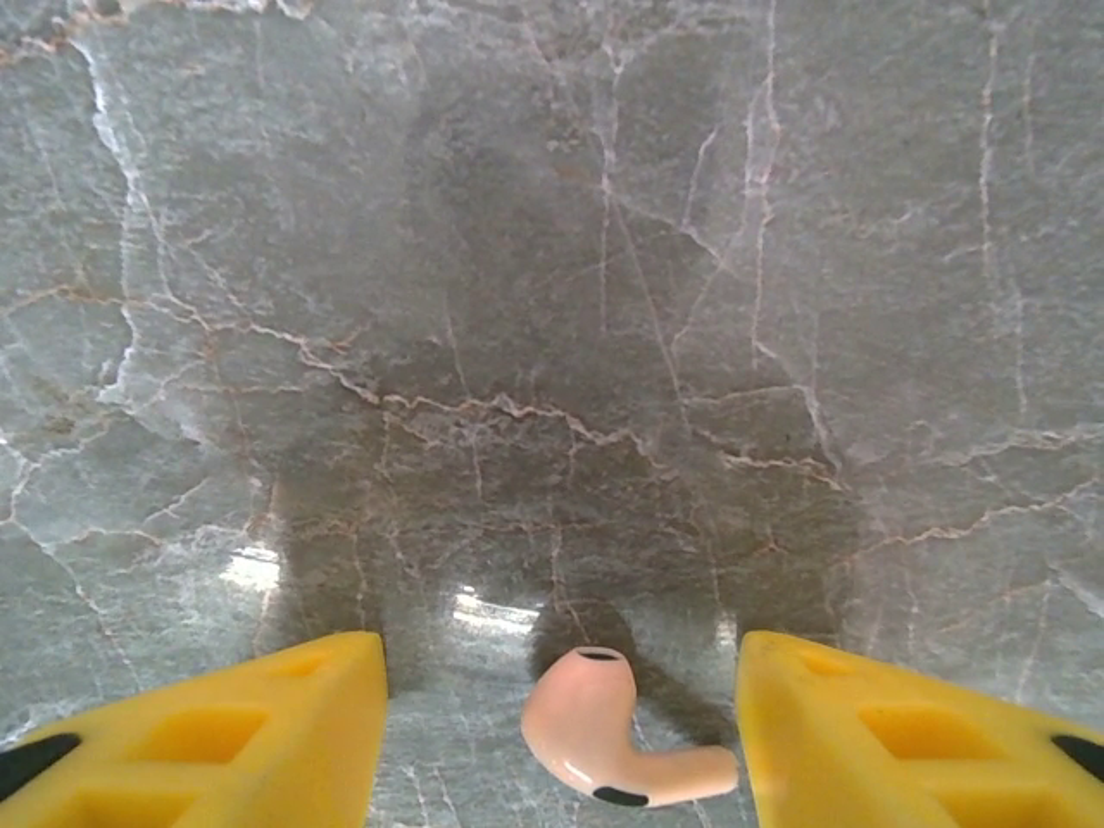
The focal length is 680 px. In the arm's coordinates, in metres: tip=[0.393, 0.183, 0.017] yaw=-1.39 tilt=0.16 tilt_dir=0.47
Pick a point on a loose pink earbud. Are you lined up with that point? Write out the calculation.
Loose pink earbud: pixel (604, 739)
Going straight down, the gripper lands at: (561, 662)
Offset right in the image ≈ 0.006 m
Offset up in the image ≈ -0.004 m
Image right, in the arm's axes = (cos(yaw), sin(yaw)) = (cos(-1.39), sin(-1.39)) = (0.180, -0.984)
Image up, in the arm's axes = (-sin(yaw), cos(yaw)) = (0.984, 0.180)
Move = offset right × image right + offset up × image up = 0.006 × (0.180, -0.984) + (-0.004) × (0.984, 0.180) = (-0.003, -0.007) m
Target = tip + move = (0.393, 0.183) + (-0.003, -0.007) = (0.390, 0.176) m
Length of the move = √((-0.003)² + (-0.007)²) = 0.008 m
Lined up (within 0.02 m)? 0.008 < 0.02, so yes
